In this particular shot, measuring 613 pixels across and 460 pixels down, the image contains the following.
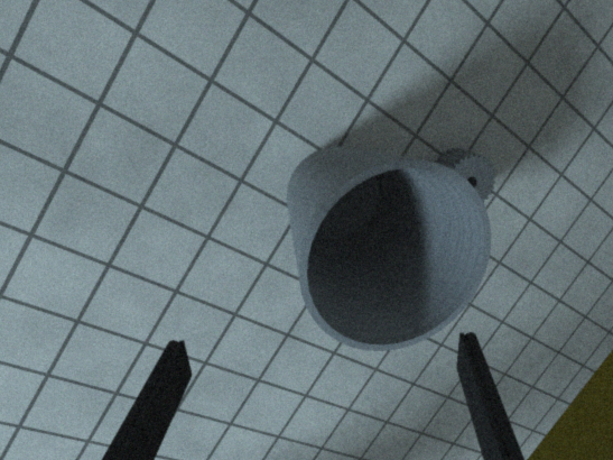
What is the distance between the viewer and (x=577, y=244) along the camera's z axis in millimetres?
308

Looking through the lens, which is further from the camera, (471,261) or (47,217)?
(47,217)

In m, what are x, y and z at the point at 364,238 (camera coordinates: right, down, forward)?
(0.034, 0.005, 0.255)

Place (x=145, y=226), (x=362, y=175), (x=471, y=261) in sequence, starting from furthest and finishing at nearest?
(x=145, y=226)
(x=471, y=261)
(x=362, y=175)

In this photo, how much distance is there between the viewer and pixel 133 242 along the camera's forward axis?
0.800ft

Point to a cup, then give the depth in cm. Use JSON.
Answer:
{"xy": [384, 245], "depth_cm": 24.0}

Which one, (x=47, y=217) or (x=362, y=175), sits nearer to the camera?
(x=362, y=175)

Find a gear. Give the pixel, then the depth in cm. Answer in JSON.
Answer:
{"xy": [471, 169], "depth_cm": 24.5}

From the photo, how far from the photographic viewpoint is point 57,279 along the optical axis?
243 mm

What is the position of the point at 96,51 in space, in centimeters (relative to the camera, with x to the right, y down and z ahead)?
(-9.0, -7.8, 21.2)

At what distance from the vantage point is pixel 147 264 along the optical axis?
0.817ft

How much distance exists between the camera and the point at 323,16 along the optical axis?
0.225 m

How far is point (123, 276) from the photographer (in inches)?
9.80

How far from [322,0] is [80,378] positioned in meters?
0.236

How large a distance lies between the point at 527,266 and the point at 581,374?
134 millimetres

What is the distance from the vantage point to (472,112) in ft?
0.843

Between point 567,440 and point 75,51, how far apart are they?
210.9 centimetres

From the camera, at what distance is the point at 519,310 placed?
317 millimetres

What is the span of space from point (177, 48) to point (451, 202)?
0.466 feet
